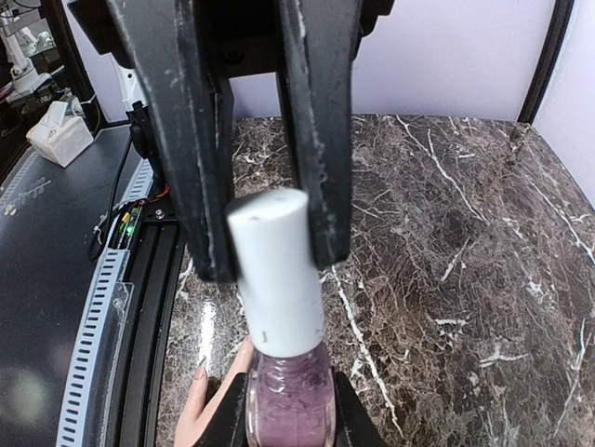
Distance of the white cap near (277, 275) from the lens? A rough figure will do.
about 5 centimetres
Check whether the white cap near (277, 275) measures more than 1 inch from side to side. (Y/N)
N
